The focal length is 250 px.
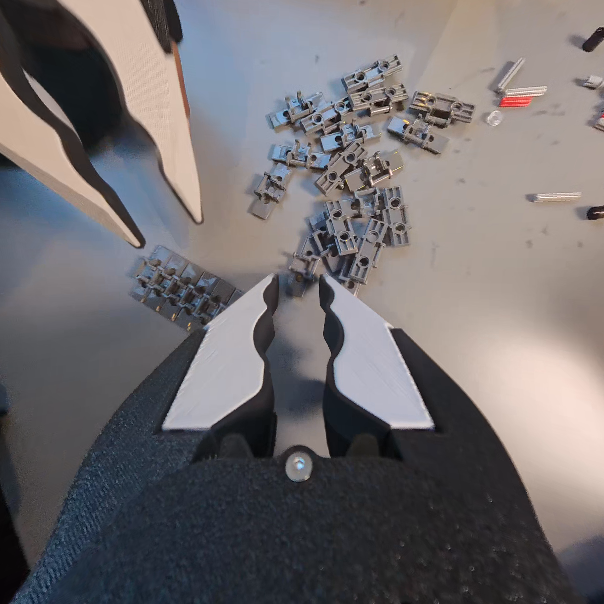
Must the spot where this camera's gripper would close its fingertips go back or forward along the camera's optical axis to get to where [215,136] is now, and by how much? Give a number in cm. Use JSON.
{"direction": "forward", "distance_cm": 2.3}

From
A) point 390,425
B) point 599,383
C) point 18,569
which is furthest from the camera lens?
point 18,569

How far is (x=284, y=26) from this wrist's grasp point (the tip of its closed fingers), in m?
0.183

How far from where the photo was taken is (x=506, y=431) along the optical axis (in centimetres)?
14.2

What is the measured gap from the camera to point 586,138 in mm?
153

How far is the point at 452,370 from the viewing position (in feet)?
0.484

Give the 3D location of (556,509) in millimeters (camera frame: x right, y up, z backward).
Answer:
(136, -111, -136)

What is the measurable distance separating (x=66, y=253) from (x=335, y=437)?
0.711ft

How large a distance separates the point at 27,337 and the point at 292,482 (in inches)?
8.68

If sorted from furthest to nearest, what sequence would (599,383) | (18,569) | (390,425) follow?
(18,569) > (599,383) > (390,425)

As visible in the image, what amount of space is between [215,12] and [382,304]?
24.2 cm

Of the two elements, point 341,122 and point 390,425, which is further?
point 341,122

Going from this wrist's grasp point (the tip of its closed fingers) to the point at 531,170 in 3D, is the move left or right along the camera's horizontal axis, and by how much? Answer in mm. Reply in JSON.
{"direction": "right", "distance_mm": 140}

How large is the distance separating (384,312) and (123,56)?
0.161 m

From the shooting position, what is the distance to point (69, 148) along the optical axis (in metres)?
0.101

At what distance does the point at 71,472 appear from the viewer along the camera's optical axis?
0.159 m

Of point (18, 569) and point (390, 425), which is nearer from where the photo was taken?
point (390, 425)

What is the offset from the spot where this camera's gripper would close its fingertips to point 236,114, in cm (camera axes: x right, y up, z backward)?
(-4.5, 11.6, -2.3)

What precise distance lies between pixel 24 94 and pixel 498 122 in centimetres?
23.4

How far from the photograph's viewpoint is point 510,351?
146 mm

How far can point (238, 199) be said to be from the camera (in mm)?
170

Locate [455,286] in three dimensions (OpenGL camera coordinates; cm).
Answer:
(9.2, 1.0, -15.2)

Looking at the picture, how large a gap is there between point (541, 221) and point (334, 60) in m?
0.170

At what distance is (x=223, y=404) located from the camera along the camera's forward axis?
0.222ft

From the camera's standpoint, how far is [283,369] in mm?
156

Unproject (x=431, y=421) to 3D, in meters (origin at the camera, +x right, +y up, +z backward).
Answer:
(0.033, -0.030, -0.064)

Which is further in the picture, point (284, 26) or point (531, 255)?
point (284, 26)
